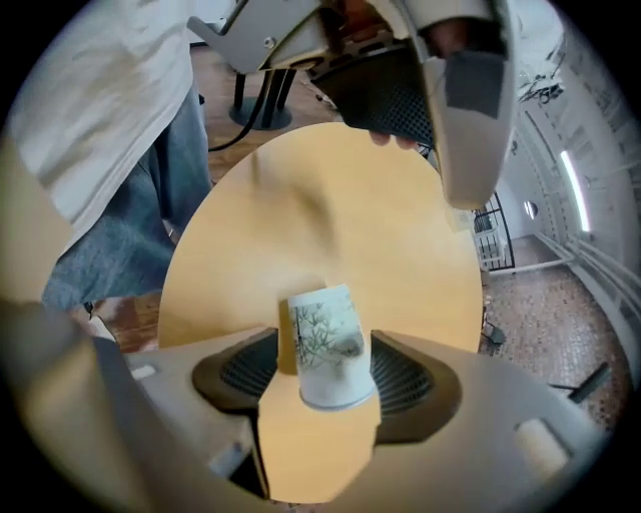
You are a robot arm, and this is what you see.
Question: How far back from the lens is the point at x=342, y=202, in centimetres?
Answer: 20.4 centimetres

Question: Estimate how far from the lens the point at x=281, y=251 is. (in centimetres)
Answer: 15.8 centimetres

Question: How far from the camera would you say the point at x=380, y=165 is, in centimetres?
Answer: 26.7 centimetres

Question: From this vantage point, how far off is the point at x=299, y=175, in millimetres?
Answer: 183 millimetres

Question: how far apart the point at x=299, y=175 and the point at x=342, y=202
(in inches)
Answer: 2.7 inches

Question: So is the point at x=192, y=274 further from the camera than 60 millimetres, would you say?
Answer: Yes

